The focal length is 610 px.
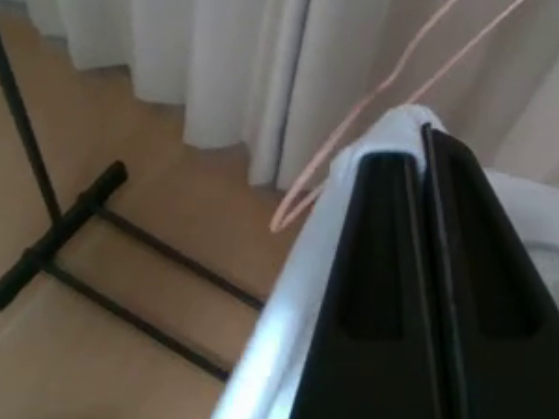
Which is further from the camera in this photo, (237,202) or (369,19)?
(237,202)

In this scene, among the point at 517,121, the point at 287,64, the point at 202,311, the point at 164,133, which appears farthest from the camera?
the point at 164,133

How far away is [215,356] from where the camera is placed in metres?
1.301

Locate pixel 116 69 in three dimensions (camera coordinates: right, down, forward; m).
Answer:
(-0.410, -0.360, 1.622)

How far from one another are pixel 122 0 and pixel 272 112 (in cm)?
44.3

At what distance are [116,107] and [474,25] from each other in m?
0.970

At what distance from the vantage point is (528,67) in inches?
33.92

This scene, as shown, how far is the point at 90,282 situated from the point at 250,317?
1.122 ft

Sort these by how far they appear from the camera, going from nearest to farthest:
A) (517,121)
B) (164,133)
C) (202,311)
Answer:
(517,121), (202,311), (164,133)

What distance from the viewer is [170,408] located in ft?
4.096

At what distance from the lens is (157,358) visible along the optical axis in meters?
1.292

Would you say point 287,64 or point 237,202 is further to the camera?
point 237,202

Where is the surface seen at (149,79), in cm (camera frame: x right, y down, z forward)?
(-29.6, -30.7, 147.1)

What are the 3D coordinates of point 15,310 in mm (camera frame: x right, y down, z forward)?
(-516, 199, 1314)

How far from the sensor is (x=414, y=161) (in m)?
0.110

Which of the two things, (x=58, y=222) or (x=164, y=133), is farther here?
(x=164, y=133)

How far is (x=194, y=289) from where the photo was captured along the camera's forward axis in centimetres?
136.6

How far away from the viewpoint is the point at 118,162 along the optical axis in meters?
1.458

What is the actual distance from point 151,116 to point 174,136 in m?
0.083

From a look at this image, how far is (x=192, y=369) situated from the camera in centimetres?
128.7

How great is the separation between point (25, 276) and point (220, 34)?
0.628 meters

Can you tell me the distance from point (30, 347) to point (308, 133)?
0.687 meters

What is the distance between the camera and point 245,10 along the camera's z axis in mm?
1128
